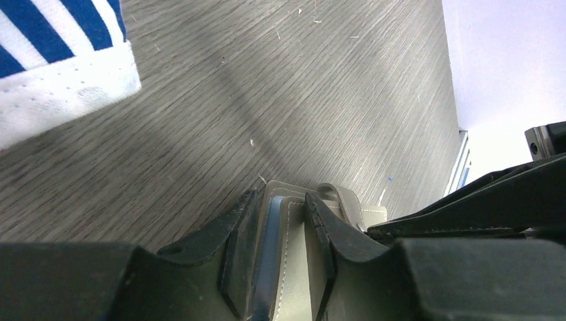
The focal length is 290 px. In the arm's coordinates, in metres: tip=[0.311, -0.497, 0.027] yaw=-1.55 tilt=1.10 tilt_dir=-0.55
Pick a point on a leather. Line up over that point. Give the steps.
Leather: at (292, 307)
Spot straight below the gripper: (277, 196)
Gap right in the image ~ 0.008 m
Gap up in the image ~ -0.060 m
Image right, in the arm's axes = (cos(yaw), sin(yaw)) = (cos(-1.55), sin(-1.55)) = (0.021, -1.000)
Image up, in the arm's axes = (-sin(yaw), cos(yaw)) = (1.000, 0.021)
Move = gap right * image right + gap up * image up = 0.008 * (0.021, -1.000) + (-0.060) * (1.000, 0.021) = (-0.060, -0.009) m
Target = tip + move = (0.311, -0.497) + (-0.060, -0.009) = (0.251, -0.506) m
Distance to move = sqrt((-0.060)**2 + (-0.009)**2) = 0.061 m
Already lined up (within 0.02 m)? 0.061 >= 0.02, so no
